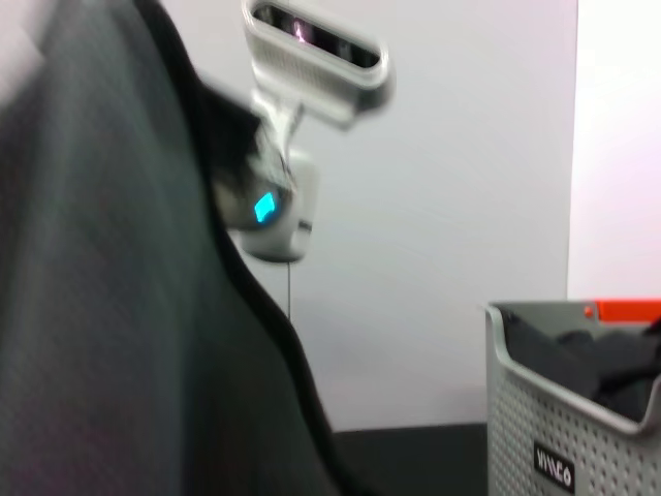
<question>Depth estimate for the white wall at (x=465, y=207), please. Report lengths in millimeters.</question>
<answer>841</answer>
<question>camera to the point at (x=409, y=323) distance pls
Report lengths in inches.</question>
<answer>32.7</answer>
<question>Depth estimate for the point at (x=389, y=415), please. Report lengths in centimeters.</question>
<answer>82.3</answer>
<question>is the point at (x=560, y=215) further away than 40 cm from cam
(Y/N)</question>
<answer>Y.</answer>
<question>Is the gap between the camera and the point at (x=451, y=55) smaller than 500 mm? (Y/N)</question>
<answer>N.</answer>
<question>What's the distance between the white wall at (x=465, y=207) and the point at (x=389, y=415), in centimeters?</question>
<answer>29.5</answer>
